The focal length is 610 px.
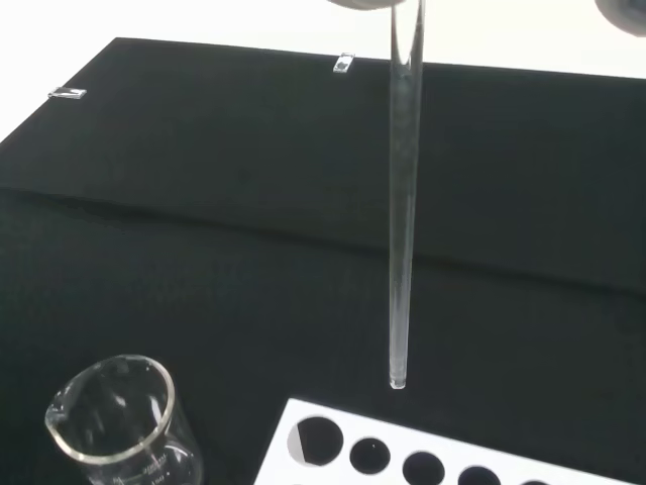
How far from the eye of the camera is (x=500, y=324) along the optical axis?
19.58 inches

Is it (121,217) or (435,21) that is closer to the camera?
(121,217)

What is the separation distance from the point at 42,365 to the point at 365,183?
34.0cm

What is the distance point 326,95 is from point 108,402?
48.5 cm

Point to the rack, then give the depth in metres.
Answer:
[403, 459], 0.332 metres

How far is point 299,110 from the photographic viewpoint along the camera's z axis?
740 mm

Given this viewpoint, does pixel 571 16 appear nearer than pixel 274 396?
No

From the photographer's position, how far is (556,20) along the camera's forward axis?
771 millimetres

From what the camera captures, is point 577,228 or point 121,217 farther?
point 121,217

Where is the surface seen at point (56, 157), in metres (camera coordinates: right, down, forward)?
(-0.303, -0.097, 0.699)

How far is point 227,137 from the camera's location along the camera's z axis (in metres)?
0.71

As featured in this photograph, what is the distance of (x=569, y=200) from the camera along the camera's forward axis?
1.960ft

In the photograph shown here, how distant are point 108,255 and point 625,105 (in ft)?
1.91

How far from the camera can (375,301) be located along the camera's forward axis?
52.2 centimetres

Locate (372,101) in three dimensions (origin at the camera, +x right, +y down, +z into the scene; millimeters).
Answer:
(57, -171, 745)

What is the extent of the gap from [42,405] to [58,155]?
334 mm

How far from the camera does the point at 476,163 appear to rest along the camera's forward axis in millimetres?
647

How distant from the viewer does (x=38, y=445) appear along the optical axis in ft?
1.46

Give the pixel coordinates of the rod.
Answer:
[403, 202]
